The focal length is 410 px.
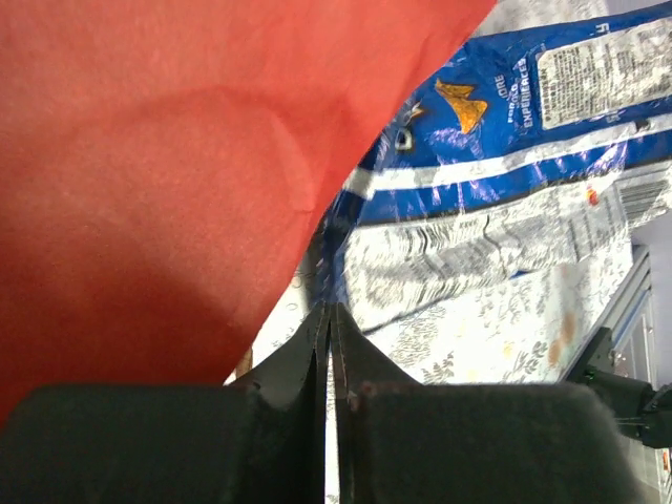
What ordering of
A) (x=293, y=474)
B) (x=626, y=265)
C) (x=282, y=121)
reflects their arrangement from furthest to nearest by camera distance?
(x=626, y=265)
(x=282, y=121)
(x=293, y=474)

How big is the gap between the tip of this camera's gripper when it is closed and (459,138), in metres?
0.113

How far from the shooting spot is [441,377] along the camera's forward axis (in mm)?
309

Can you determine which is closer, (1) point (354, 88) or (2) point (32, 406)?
(2) point (32, 406)

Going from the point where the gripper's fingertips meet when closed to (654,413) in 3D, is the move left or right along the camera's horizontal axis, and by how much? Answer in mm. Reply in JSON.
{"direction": "right", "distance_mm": 319}

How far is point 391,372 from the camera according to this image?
84mm

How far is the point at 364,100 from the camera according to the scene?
0.110 meters

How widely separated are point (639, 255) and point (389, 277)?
61.5 cm

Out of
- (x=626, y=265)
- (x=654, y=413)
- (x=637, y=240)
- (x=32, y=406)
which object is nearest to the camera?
(x=32, y=406)

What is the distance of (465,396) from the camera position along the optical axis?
34 millimetres

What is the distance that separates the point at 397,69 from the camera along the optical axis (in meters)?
0.114

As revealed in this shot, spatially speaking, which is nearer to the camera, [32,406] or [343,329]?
[32,406]

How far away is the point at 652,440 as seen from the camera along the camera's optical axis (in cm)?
40.1

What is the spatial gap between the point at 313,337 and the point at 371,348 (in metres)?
0.016

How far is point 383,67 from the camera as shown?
0.366ft

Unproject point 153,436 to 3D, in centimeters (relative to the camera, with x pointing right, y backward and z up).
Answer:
(-1.4, -3.1, -1.4)

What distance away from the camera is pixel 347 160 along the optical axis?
11.0 cm

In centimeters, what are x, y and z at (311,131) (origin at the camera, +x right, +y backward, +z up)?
(-0.7, -10.2, 3.1)

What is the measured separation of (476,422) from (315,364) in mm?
59

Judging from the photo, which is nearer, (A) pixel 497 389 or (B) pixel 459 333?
(A) pixel 497 389

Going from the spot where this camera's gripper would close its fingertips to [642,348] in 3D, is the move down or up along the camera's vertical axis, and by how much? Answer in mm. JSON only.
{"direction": "down", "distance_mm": 129}

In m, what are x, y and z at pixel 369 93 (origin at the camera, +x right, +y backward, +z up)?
(0.008, -0.111, 0.044)

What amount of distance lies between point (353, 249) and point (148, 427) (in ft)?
0.561

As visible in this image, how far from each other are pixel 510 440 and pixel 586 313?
544mm

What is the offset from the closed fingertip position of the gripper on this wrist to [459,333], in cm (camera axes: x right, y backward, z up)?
(9.9, -17.2, -4.1)

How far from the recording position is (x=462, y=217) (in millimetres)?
214

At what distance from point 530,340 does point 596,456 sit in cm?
41.2
